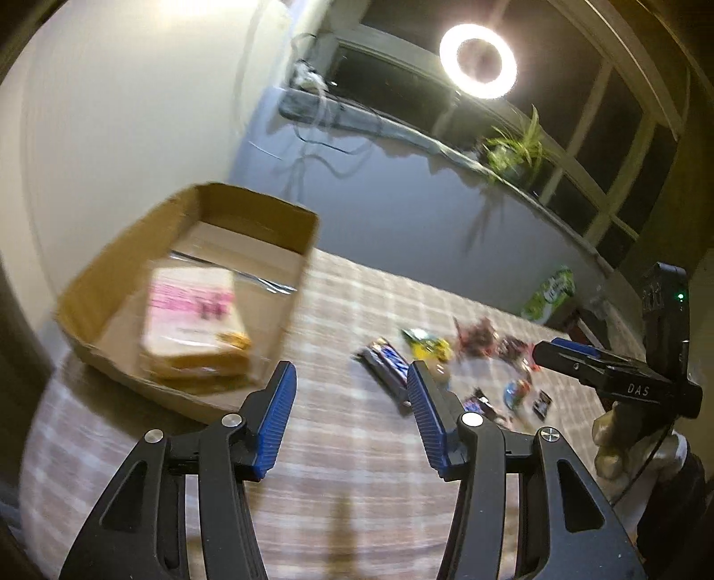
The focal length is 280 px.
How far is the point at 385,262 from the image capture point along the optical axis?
852 millimetres

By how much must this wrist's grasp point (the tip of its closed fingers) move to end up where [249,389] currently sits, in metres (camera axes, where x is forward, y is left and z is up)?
(0.062, 0.079, -0.037)

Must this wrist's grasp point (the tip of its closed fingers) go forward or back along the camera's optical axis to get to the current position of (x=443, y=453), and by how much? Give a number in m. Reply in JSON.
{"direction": "back", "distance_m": 0.064}

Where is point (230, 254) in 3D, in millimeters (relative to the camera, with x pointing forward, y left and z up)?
(296, 141, 49)

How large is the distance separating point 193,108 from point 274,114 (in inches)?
14.10

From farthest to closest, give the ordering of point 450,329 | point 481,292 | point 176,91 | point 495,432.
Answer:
point 481,292 → point 450,329 → point 176,91 → point 495,432

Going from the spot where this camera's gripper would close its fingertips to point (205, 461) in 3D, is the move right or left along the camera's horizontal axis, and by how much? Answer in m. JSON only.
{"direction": "left", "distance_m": 0.039}

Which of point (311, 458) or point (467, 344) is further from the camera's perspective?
point (467, 344)

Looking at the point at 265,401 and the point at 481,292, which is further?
the point at 481,292

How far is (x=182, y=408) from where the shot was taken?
12.9 cm

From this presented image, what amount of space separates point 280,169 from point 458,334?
23.88 inches

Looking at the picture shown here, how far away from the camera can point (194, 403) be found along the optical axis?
11.9 cm

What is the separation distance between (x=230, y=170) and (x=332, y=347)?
50.3cm

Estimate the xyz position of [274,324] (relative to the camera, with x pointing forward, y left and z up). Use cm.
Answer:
(25.2, 7.3, -2.7)

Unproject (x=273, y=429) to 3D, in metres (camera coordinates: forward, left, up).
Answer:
(0.080, 0.026, -0.044)

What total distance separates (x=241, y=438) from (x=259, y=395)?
2.1cm

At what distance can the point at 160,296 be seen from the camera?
17.6 centimetres

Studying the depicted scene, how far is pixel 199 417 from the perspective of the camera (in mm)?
136

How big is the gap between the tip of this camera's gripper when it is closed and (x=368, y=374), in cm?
12.9

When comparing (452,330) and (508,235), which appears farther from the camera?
(508,235)

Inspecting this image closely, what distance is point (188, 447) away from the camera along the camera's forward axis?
6.6cm

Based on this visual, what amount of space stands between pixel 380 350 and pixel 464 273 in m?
0.740

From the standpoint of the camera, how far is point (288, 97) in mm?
524

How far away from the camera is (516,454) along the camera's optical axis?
0.199ft

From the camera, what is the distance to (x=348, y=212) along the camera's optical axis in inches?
29.38

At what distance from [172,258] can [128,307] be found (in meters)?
0.083

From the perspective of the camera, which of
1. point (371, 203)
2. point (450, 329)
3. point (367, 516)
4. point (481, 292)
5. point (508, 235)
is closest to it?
point (367, 516)
